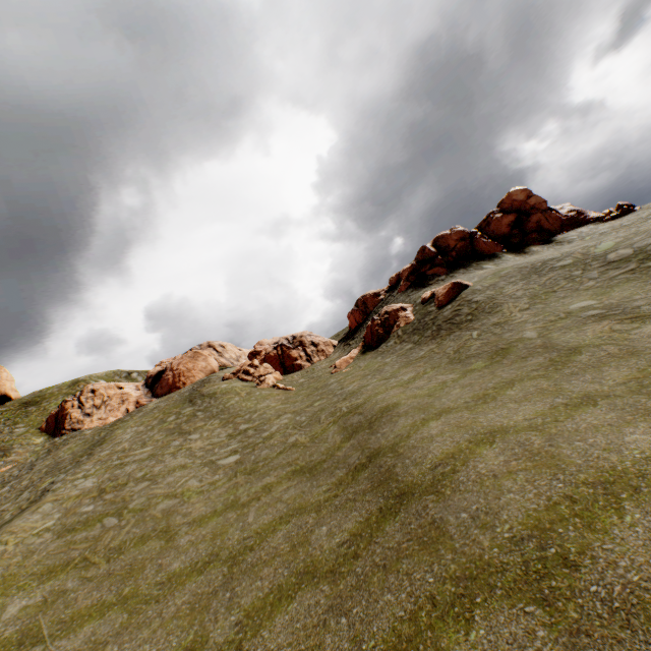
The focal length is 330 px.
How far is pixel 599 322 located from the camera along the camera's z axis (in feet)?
45.6

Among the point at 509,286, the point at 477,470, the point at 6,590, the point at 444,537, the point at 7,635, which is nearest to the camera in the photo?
the point at 444,537

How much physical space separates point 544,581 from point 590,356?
9668 millimetres

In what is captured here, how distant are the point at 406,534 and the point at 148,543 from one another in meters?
11.2

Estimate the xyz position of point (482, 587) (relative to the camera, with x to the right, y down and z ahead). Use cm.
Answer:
(249, 415, 515)

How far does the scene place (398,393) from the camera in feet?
54.2

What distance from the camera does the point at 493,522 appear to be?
20.1 feet

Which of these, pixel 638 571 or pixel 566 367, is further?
pixel 566 367

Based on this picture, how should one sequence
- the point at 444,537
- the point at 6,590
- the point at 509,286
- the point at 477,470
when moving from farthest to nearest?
1. the point at 509,286
2. the point at 6,590
3. the point at 477,470
4. the point at 444,537

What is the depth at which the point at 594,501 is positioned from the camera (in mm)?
5570

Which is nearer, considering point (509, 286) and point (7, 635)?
point (7, 635)

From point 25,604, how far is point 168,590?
243 inches

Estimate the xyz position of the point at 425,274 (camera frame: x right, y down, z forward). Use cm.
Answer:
(1109, -569, 3603)

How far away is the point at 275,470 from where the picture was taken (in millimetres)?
15156

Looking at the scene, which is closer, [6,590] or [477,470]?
[477,470]

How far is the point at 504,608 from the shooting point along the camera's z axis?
187 inches

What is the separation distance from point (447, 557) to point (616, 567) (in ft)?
8.21

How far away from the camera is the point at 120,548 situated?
514 inches

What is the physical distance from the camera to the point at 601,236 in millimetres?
28844

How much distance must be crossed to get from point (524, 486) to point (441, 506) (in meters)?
1.74

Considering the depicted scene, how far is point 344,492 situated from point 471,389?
6535mm

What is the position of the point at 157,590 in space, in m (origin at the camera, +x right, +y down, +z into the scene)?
(-5.20, 8.19, 10.05)

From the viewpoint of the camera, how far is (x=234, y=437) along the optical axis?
22.5 meters
